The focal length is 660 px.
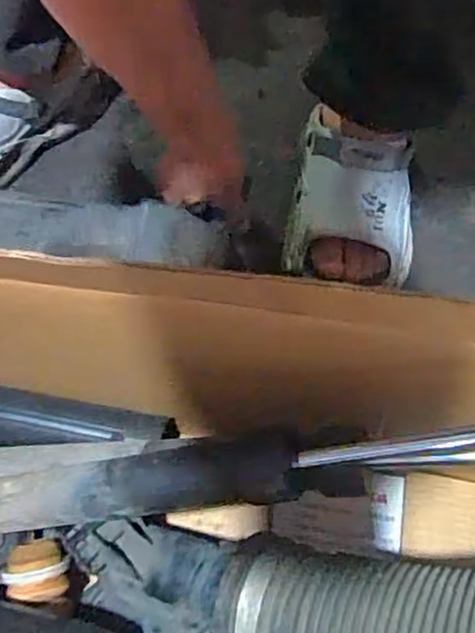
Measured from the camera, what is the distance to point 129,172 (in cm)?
78.2

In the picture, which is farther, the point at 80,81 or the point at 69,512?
the point at 80,81

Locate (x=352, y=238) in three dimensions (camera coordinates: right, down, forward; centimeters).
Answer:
(11.2, -7.6, 63.8)

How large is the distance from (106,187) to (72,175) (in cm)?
4.4

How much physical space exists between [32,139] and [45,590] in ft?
1.647

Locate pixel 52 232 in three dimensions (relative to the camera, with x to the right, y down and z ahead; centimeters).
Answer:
(-17.6, -8.1, 62.0)

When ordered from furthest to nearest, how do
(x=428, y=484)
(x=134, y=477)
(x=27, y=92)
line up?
1. (x=27, y=92)
2. (x=428, y=484)
3. (x=134, y=477)

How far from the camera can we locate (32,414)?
578 mm

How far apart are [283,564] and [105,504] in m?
0.129

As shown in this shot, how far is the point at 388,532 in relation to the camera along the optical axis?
1.888 feet

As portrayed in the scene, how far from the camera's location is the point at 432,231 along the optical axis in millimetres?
701

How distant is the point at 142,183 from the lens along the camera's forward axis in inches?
30.70

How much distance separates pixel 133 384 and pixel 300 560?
0.210m

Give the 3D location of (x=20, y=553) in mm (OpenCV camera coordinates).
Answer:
(-172, 187, 523)

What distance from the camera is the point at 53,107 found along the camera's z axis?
0.761m

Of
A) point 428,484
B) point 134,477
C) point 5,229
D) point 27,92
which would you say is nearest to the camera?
point 134,477

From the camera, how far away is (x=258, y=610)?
15.89 inches

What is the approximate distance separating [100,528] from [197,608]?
95mm

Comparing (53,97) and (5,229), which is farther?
(53,97)

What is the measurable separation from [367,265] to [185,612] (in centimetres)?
35.1

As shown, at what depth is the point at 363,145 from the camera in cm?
62.5

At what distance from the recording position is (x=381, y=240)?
64.3 cm
